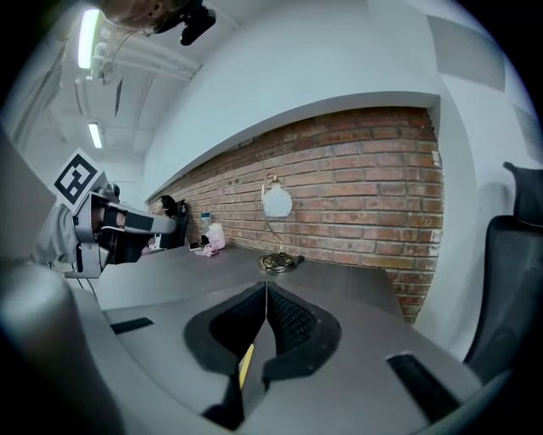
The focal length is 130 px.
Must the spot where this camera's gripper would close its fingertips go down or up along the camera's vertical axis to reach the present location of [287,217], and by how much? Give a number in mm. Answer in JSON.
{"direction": "up", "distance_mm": 58}

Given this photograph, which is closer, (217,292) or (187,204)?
(217,292)

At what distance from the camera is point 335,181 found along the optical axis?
1.633 ft

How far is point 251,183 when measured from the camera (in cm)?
74.3

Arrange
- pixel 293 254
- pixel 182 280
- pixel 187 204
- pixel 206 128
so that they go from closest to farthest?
pixel 182 280, pixel 293 254, pixel 206 128, pixel 187 204

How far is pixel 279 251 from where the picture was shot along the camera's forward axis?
679mm

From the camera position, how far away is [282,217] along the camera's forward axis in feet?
2.146

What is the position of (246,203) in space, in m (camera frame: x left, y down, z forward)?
(0.147, -0.095, 0.779)

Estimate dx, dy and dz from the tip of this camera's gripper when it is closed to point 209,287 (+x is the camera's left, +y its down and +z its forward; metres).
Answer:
(0.200, 0.179, 0.274)

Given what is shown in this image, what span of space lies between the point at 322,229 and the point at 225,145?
2.425 ft

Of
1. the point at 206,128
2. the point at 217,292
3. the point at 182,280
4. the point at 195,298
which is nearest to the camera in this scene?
the point at 195,298

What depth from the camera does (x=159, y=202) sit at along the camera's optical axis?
3.550 ft

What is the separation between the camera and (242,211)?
0.805 meters

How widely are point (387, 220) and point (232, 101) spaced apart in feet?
3.268

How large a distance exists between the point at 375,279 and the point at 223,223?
933mm

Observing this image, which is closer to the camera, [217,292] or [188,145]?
[217,292]

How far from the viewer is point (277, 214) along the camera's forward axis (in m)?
0.514

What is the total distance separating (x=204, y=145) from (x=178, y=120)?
0.898 meters

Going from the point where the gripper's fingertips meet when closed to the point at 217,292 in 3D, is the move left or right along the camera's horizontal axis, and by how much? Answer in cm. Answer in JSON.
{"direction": "left", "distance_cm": 15.9}

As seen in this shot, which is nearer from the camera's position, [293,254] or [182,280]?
[182,280]

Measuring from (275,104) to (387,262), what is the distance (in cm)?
82.6

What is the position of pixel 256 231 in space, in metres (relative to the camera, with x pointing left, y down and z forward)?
(0.081, 0.075, 0.755)

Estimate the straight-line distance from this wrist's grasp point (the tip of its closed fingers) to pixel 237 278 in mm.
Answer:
399

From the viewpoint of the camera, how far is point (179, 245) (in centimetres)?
102.7

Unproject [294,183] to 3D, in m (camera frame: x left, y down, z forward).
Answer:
(-0.118, -0.168, 0.599)

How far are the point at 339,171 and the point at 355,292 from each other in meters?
0.457

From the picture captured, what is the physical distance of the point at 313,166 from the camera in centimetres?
54.2
